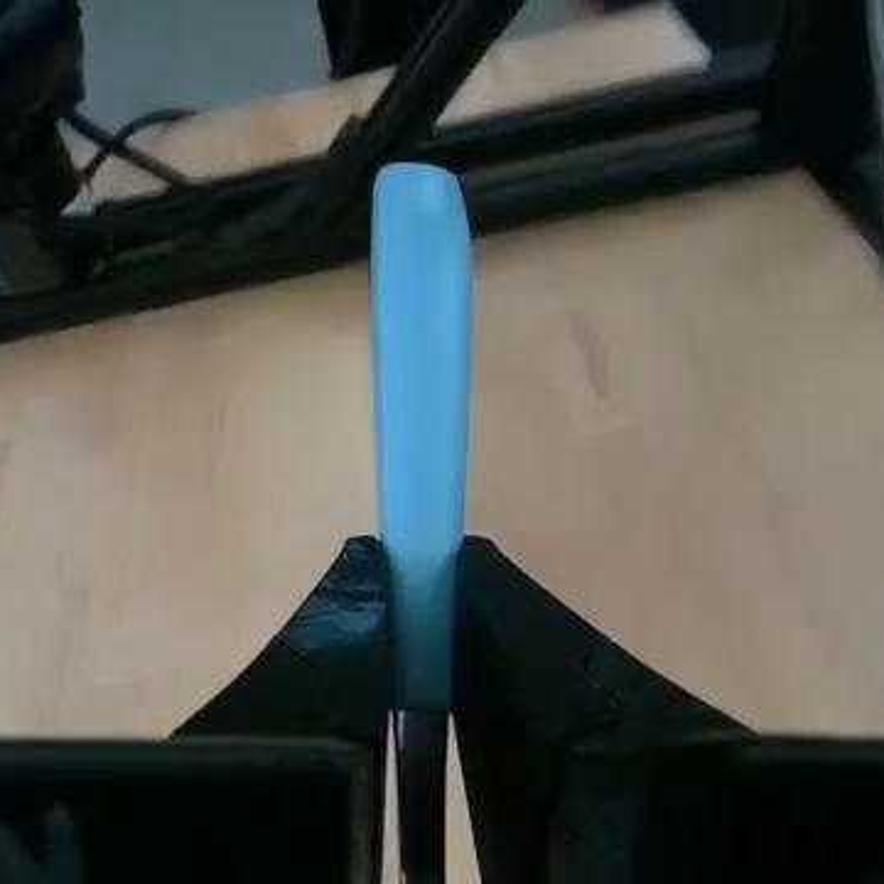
Next: overall length of the light-blue handle. I need it in meters. Just the number.
0.07
Please tell me the depth of the light-blue handle as seen from the camera. I need it in meters. Just the number.
0.11
